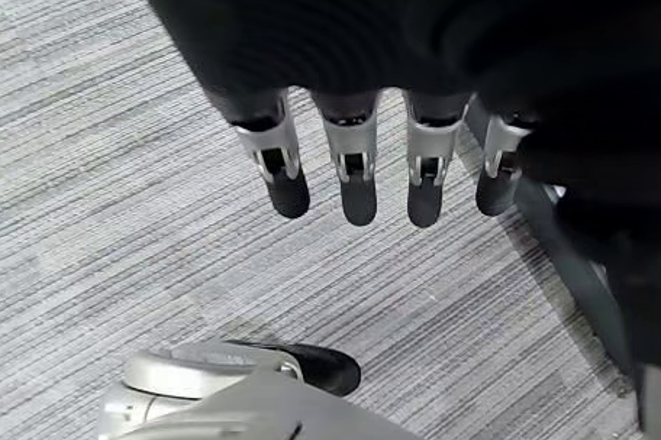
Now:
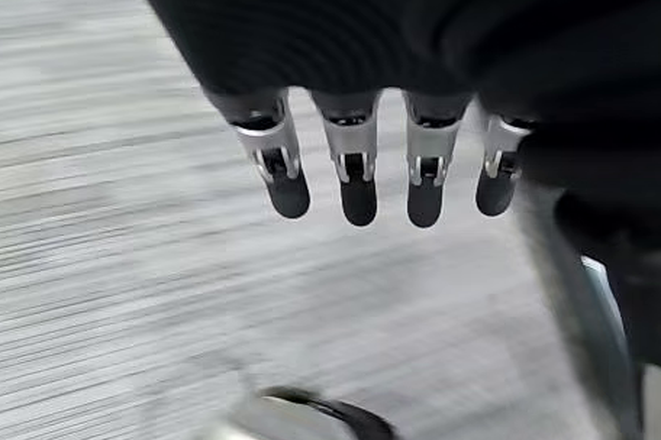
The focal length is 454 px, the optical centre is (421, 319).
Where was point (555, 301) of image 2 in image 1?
hidden
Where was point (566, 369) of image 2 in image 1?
[510, 256]
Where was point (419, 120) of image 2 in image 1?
on the gripper
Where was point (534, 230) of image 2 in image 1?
hidden
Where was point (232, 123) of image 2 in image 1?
on the gripper
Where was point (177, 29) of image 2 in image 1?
on the gripper
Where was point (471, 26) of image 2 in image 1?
on the gripper
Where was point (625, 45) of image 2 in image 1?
on the gripper
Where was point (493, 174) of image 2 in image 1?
on the gripper
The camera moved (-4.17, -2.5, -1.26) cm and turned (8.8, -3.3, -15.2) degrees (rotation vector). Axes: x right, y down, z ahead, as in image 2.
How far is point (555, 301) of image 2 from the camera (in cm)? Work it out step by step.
Match in image 1: hidden, so can't triangulate
Estimated depth ≈ 74.2 cm
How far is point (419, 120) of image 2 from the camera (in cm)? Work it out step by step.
Match in image 1: it moves with the camera, so can't triangulate
Estimated depth ≈ 11.9 cm
